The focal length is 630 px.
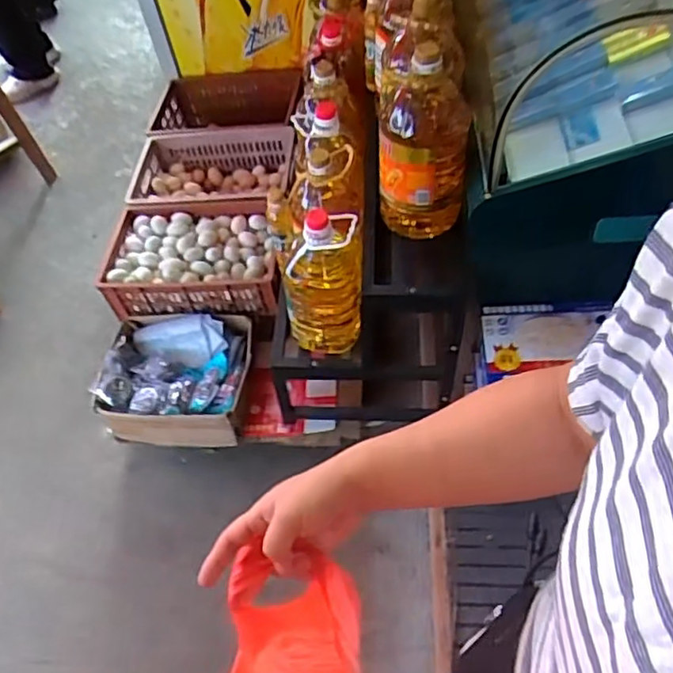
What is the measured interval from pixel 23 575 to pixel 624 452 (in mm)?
1504

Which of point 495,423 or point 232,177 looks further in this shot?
point 232,177

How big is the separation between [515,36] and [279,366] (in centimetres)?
81.4

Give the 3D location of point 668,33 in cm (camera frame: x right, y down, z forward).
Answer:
(55.1, -50.3, 105.3)

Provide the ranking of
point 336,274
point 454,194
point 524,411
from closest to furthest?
point 524,411 → point 454,194 → point 336,274

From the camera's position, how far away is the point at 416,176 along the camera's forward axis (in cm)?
109.2

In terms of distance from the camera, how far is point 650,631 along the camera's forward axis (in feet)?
0.842

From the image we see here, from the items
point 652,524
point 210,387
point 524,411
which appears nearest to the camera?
point 652,524

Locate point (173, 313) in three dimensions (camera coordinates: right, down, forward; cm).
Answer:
(-42.6, -6.1, 165.2)

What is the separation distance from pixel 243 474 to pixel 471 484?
1.117m

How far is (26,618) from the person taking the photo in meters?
1.410

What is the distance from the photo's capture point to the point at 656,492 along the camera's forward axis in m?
0.273

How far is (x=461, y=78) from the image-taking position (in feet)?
4.020

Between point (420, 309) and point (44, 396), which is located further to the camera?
point (44, 396)

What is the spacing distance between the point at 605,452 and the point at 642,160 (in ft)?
2.704

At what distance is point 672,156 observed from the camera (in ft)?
3.248

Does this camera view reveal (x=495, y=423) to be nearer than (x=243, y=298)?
Yes

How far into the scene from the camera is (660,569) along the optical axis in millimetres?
262

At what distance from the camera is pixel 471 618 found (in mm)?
1262

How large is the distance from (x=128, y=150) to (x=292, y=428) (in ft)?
5.002

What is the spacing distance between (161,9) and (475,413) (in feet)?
6.623

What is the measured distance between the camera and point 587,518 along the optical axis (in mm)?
318

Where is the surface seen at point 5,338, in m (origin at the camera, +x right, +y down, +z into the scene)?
(-1.032, 0.006, 1.976)
